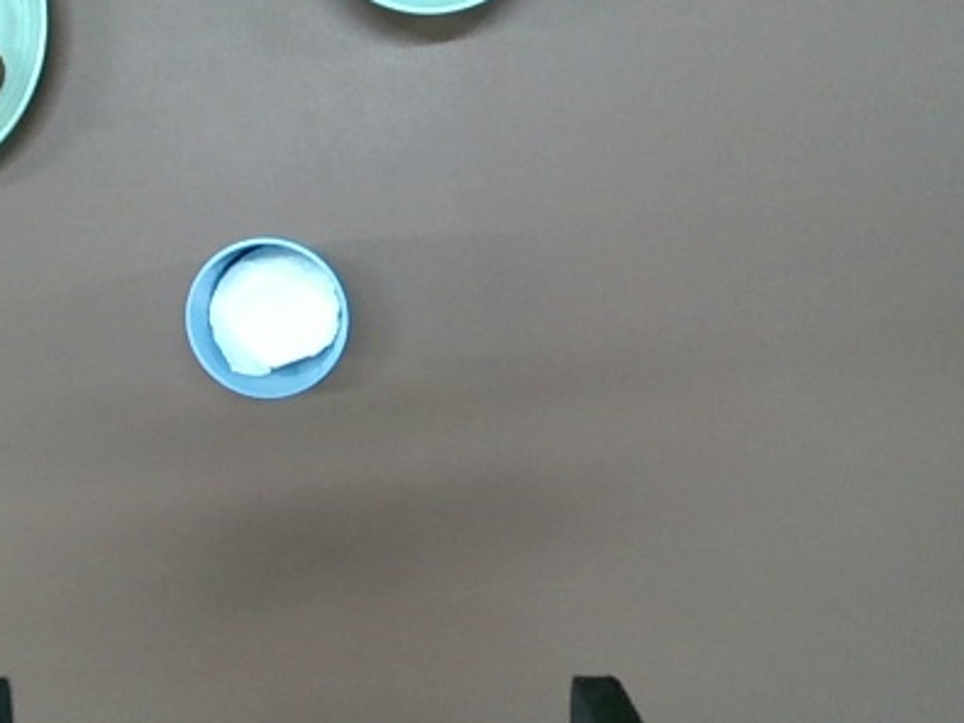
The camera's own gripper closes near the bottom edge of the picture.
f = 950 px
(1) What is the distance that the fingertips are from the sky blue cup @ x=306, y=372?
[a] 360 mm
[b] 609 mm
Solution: [a] 360 mm
